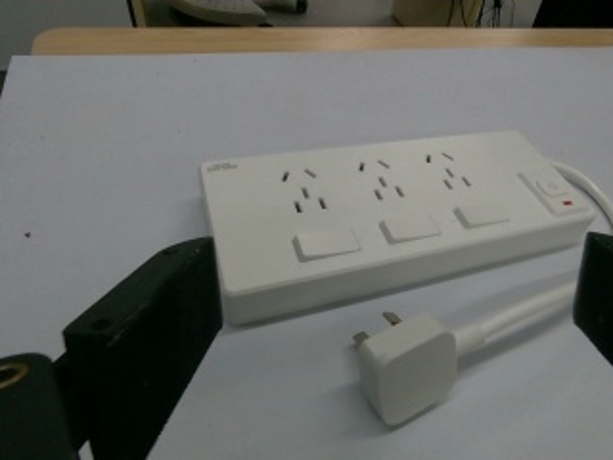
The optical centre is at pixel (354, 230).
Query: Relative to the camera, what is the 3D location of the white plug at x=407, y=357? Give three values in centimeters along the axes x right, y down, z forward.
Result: (1.9, 4.6, 15.0)
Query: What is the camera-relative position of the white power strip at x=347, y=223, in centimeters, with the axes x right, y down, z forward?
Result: (-0.4, -0.3, 20.4)
